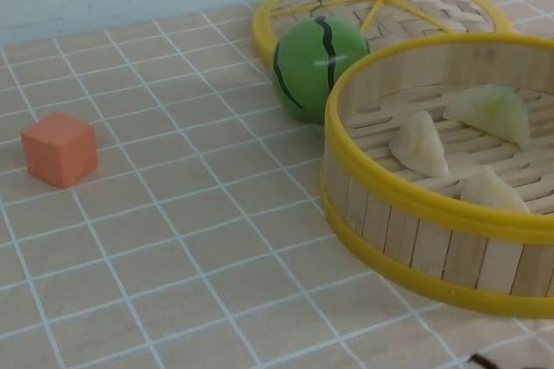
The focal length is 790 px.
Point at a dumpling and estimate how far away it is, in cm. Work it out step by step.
Location: (413, 145)
Edge pixels: (395, 157), (440, 140)
Size in pixels = √((440 - 395)² + (157 - 140)²) = 48 px
Physical size ≈ 2.9 cm
Distance = focal length · physical size / size in pixels = 790 · 2.9 / 48 = 47.7 cm
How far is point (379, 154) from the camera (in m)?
0.519
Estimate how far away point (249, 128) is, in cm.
61.3
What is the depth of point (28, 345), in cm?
43.5
